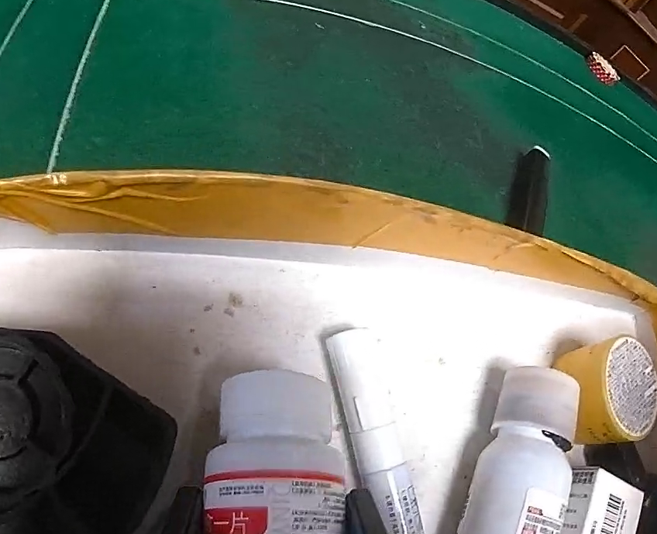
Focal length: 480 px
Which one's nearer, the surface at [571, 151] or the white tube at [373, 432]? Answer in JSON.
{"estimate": "white tube at [373, 432]"}
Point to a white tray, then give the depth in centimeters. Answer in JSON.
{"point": [141, 285], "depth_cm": 13.2}
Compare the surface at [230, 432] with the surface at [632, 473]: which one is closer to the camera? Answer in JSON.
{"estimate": "surface at [230, 432]"}
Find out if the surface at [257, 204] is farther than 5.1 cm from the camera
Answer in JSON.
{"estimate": true}
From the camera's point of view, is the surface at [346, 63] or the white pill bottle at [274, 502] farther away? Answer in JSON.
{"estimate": "surface at [346, 63]"}
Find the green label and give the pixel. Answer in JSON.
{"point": null}
